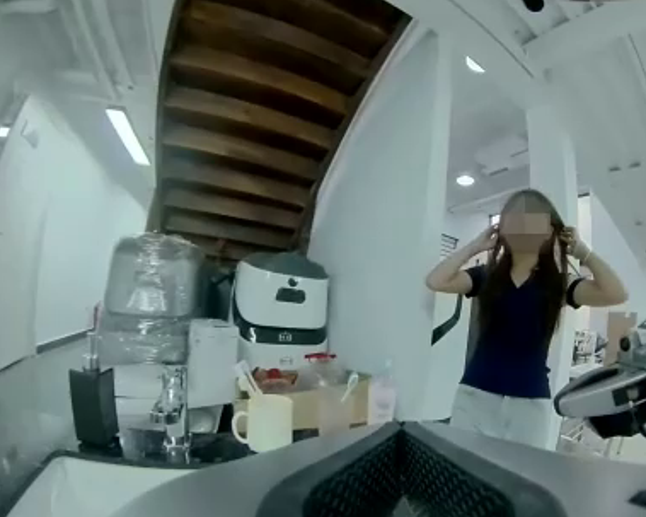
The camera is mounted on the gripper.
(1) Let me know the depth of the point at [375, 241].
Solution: Maybe 135.5 cm.
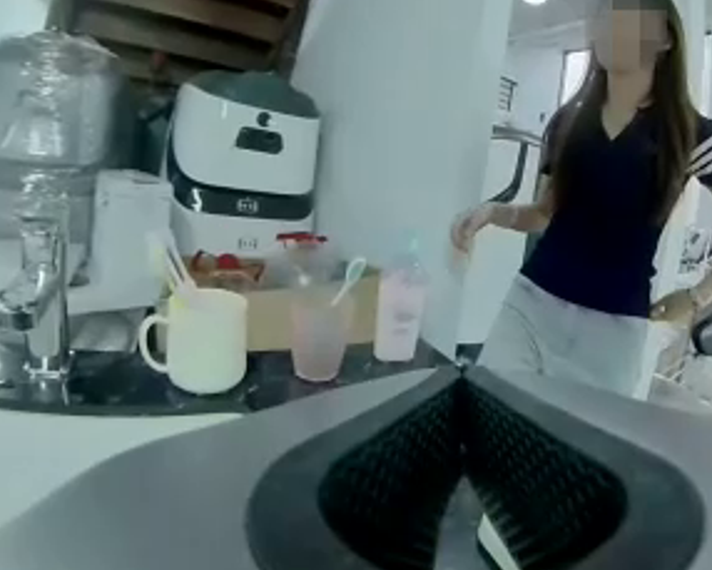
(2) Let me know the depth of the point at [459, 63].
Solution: Maybe 82.6 cm.
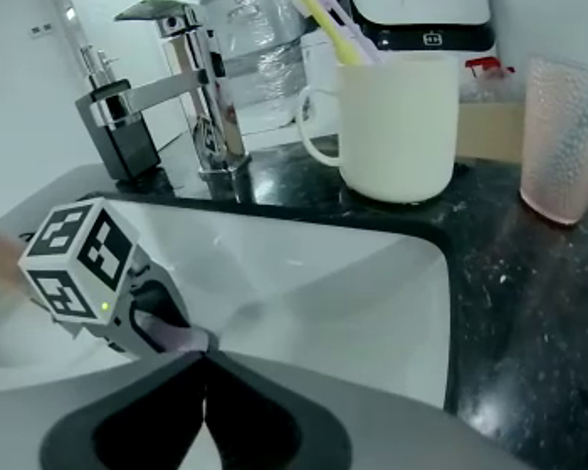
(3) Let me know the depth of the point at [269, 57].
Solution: Maybe 105.6 cm.
